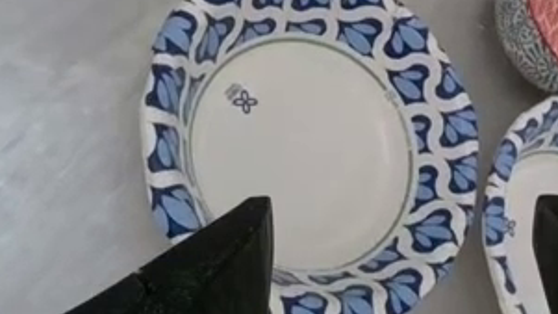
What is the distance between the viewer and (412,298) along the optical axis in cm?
29.7

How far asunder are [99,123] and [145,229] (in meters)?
0.055

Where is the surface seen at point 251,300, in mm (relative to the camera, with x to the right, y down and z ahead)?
(-4, 21, 91)

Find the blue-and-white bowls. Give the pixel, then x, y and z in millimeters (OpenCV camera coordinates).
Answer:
(306, 132), at (16, -14, 337)

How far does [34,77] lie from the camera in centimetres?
29.1

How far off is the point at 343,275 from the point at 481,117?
0.160 m

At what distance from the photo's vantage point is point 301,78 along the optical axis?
341 millimetres

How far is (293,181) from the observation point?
32.8 centimetres

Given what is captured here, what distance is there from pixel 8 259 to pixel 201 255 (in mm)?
218

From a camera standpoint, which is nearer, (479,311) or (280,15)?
(280,15)

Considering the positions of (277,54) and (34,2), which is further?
(277,54)

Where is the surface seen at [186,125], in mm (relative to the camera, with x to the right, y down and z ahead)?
(-44, -16, 298)

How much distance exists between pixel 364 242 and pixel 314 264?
0.032m

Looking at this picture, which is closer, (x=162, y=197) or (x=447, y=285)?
(x=162, y=197)

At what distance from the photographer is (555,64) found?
35.9cm

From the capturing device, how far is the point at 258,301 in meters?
0.095

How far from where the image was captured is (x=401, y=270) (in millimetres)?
306

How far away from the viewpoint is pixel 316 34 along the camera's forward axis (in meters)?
0.341
